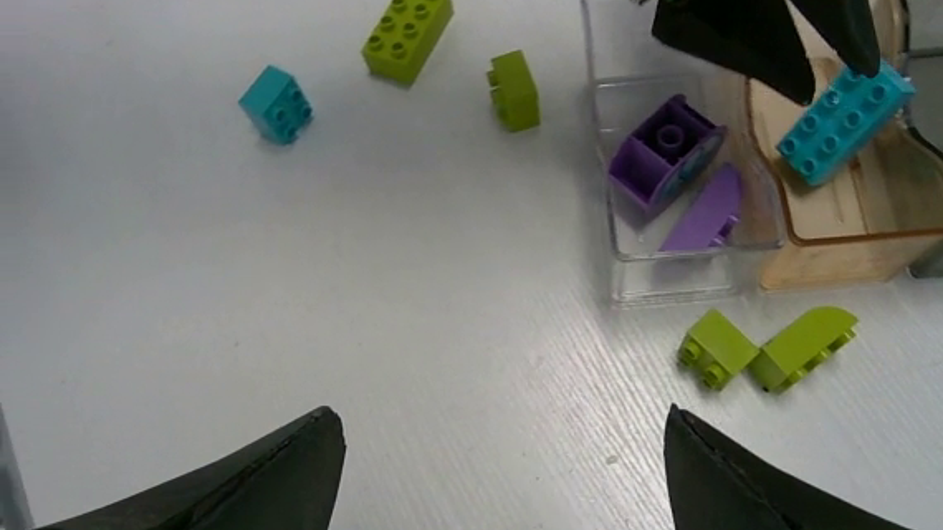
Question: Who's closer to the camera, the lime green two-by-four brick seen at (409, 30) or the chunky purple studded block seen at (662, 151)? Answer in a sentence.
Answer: The chunky purple studded block is closer.

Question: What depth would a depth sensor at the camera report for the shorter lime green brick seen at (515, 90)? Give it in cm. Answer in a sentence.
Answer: The camera is 37.0 centimetres from the shorter lime green brick seen at (515, 90).

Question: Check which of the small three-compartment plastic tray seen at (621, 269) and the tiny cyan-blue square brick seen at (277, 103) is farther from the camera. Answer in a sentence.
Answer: I'd go with the tiny cyan-blue square brick.

